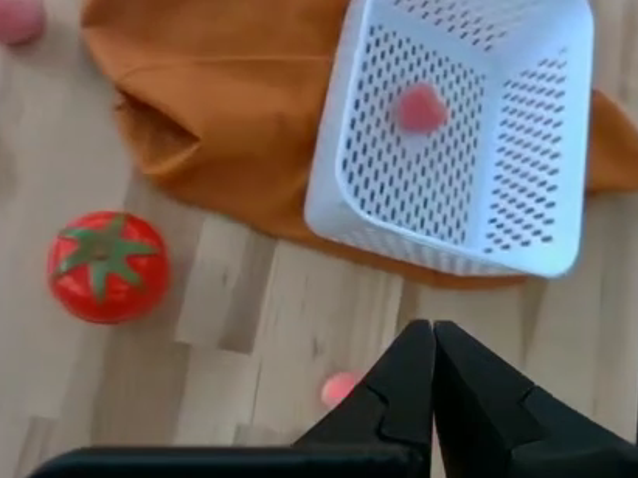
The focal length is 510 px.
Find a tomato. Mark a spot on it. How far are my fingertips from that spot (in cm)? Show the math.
Where the fingertips would meet: at (441, 347), depth ≈ 11.0 cm
Tomato: at (109, 264), depth ≈ 22.9 cm
Forward = object depth - fingertip depth = 22.9 - 11.0 = 11.9 cm
Right of the fingertips ≈ -14.1 cm
Down from the fingertips ≈ -1.6 cm
Straight-line distance = sqrt(forward^2 + right^2 + down^2) = sqrt(11.9^2 + (-14.1)^2 + (-1.6)^2) = 18.5 cm
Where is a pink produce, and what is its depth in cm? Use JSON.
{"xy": [6, 3], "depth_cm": 24.6}
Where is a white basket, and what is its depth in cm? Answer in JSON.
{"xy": [458, 200], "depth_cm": 35.9}
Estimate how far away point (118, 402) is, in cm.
26.6
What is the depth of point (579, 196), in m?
0.290
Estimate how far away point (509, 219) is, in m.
0.338
